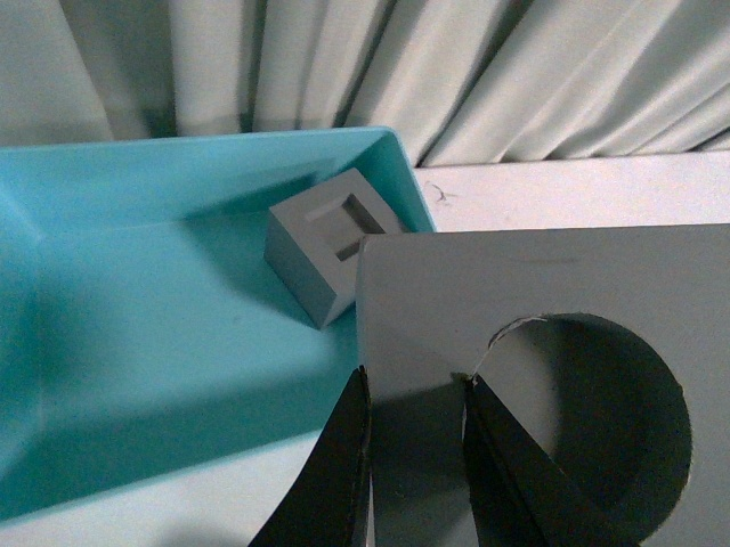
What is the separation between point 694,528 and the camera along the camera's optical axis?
92 mm

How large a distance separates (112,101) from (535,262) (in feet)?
1.17

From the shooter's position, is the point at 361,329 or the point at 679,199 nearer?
the point at 361,329

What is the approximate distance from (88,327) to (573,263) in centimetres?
36.0

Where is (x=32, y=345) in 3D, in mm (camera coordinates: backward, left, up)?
(-327, 241, -48)

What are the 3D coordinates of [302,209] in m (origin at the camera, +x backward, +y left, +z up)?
(-0.367, 0.050, 0.057)

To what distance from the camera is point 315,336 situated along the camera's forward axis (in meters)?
0.39

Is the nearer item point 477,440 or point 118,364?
point 477,440

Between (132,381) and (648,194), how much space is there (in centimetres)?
64.2

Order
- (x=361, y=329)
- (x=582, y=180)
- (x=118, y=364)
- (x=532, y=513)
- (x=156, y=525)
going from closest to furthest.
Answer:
(x=532, y=513) < (x=361, y=329) < (x=156, y=525) < (x=118, y=364) < (x=582, y=180)

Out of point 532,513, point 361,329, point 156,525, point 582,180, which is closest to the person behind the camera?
point 532,513

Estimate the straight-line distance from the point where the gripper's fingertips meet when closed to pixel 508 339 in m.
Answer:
0.03

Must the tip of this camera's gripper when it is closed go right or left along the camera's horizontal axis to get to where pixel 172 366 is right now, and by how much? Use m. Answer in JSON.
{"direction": "left", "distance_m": 0.157}

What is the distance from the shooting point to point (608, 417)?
111 mm

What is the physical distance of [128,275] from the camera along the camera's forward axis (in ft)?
1.23

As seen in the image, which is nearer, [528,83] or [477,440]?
[477,440]

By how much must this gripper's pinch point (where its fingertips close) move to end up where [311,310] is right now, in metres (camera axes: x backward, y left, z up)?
(-0.280, 0.053, -0.004)

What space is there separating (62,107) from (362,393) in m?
0.38

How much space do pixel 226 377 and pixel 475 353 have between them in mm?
296

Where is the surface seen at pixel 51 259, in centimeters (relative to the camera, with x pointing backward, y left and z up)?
(-36.5, 25.3, 1.7)

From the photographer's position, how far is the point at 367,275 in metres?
0.10

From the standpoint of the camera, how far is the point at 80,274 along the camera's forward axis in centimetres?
36.5

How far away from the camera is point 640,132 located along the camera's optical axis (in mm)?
575

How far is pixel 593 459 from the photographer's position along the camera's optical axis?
0.11 metres

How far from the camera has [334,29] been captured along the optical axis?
33.7 centimetres

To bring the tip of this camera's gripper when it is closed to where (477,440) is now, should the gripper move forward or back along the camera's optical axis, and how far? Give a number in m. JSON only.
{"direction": "back", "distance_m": 0.018}

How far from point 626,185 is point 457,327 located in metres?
0.62
